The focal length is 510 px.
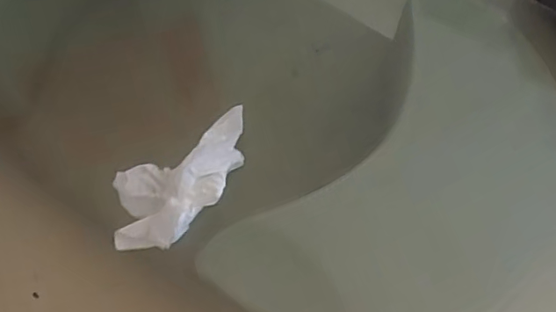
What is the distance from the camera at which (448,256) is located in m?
1.117

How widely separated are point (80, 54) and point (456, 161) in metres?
0.919

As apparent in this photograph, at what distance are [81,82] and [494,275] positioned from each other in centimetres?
104.5

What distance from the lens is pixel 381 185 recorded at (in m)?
1.209

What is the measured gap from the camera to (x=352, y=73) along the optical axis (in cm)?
120.6

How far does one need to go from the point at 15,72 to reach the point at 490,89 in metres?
1.026

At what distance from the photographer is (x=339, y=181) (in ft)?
4.121

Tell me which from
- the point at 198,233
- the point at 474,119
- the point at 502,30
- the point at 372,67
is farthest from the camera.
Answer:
the point at 198,233

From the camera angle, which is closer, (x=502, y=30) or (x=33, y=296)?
(x=502, y=30)

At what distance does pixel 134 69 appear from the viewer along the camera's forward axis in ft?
4.335

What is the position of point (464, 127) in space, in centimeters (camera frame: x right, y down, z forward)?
(39.4, -5.9, 105.7)

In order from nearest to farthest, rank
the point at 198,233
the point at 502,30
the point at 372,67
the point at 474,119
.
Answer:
the point at 502,30, the point at 474,119, the point at 372,67, the point at 198,233

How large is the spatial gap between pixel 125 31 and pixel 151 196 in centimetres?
68.5

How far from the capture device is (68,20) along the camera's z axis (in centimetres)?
122.7

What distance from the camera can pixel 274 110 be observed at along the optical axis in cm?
129.3

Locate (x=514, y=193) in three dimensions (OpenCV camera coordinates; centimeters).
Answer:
(47.0, 7.5, 99.2)

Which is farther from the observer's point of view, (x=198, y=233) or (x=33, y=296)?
(x=198, y=233)

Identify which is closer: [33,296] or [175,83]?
[33,296]

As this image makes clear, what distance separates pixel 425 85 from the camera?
3.585ft

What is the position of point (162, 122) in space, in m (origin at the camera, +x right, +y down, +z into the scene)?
(-0.304, -0.089, 1.361)

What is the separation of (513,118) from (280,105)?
0.556 m

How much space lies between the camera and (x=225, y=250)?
130.6 centimetres

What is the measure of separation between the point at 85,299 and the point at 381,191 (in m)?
0.714
